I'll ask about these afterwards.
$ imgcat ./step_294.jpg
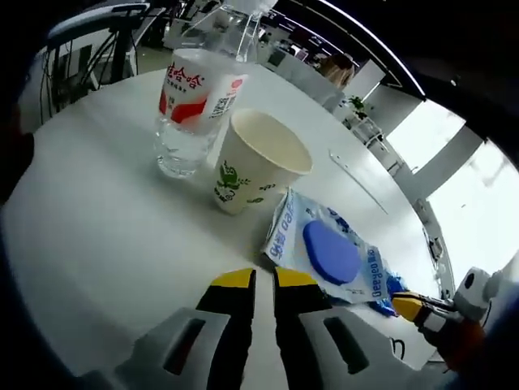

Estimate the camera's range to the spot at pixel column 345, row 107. Around 105.2 inches
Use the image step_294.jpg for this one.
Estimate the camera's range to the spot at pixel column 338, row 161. Around 16.2 inches
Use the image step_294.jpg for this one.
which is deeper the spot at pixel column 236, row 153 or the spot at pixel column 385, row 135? The spot at pixel column 385, row 135
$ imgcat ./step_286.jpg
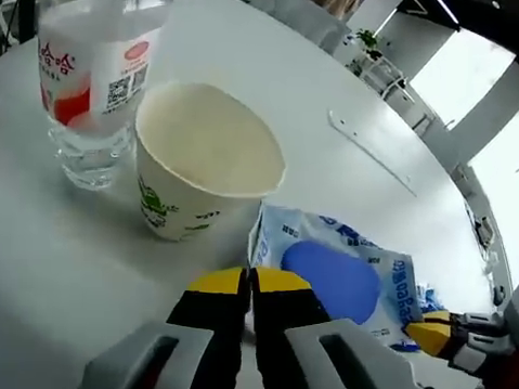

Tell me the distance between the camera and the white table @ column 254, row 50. Around 15.2 inches
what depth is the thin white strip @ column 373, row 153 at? Around 16.0 inches
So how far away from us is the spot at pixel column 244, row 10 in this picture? Around 22.7 inches
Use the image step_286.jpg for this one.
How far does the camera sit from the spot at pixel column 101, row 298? Around 3.9 inches
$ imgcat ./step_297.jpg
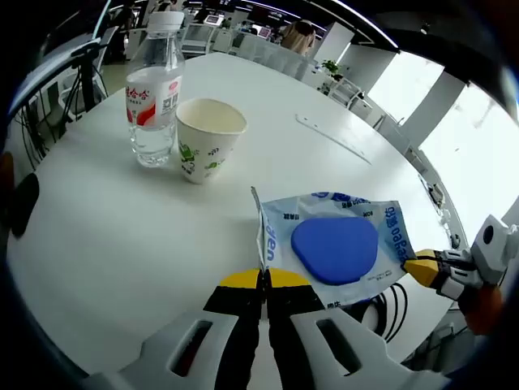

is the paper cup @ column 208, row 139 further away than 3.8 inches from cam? Yes
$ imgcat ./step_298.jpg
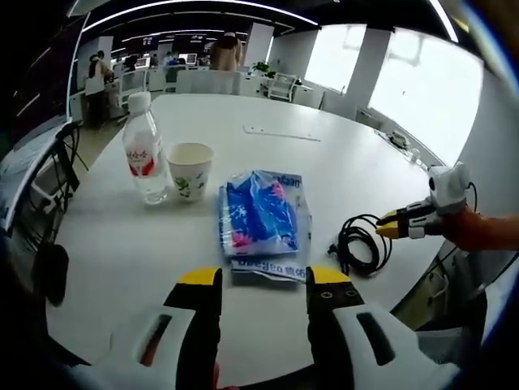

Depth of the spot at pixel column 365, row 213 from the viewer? Around 12.7 inches
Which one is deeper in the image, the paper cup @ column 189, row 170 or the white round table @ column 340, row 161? The white round table
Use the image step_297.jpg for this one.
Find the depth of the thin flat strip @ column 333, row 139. Around 17.4 inches
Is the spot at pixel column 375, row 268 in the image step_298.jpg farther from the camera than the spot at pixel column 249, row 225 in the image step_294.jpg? Yes
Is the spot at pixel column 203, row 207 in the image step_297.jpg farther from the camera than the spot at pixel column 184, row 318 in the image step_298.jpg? Yes
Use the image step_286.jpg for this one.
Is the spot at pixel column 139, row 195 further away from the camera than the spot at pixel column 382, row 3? No
